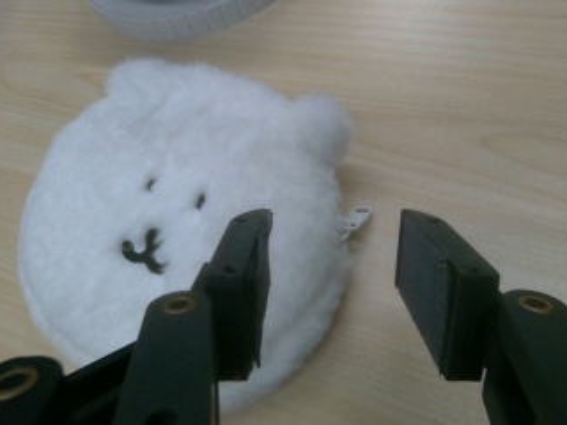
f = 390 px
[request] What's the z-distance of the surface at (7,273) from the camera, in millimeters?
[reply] ~193 mm
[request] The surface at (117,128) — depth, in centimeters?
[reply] ~17 cm
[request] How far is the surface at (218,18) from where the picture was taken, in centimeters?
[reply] ~22 cm
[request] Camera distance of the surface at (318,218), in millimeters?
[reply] ~130 mm
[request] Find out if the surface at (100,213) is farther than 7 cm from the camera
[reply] yes
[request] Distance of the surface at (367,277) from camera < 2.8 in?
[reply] no
